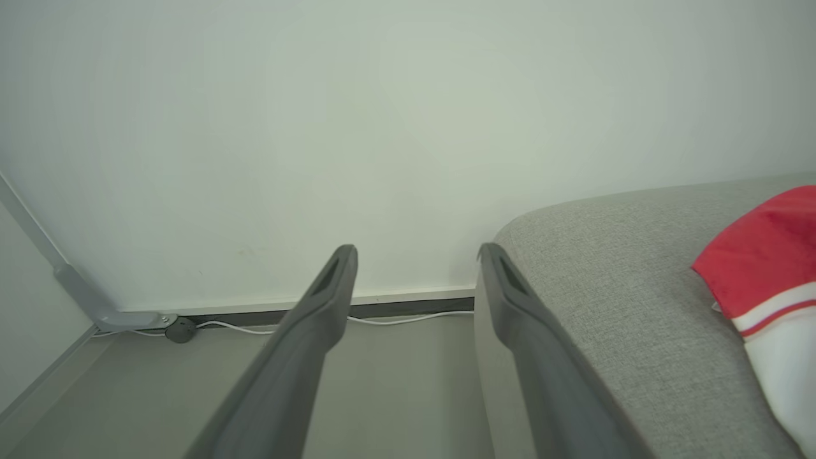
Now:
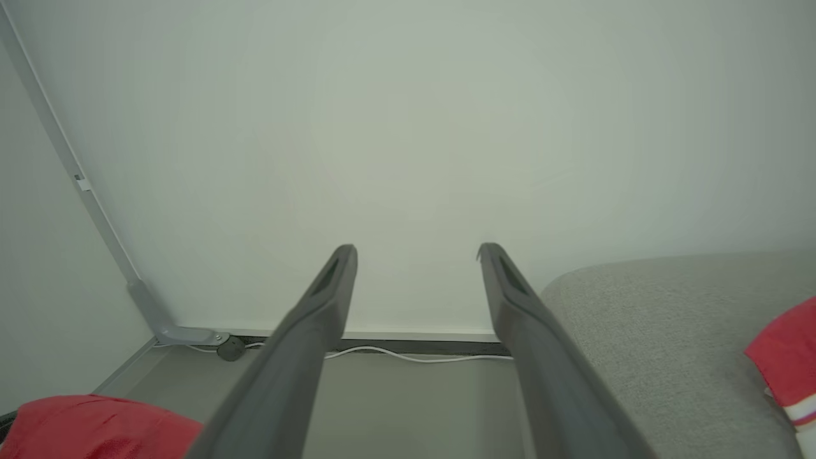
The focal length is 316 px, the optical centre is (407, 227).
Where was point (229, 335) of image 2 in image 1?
[177, 316]
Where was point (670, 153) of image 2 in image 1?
[618, 89]
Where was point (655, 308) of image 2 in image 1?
[602, 238]
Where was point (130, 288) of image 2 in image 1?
[57, 274]
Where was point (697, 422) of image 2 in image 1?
[645, 343]
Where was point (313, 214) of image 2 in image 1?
[252, 176]
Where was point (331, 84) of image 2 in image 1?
[254, 22]
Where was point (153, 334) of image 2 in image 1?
[91, 322]
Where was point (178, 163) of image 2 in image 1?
[90, 127]
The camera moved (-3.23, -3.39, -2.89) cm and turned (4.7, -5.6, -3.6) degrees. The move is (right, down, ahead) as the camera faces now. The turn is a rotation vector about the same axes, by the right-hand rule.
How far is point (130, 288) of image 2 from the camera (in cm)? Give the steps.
Match in image 1: (57, 274)
Lens distortion: too large to triangulate
Depth by eye ≈ 77.6 cm
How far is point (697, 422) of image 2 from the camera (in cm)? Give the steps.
Match in image 1: (645, 343)
Lens distortion: too large to triangulate
Depth by eye ≈ 21.1 cm
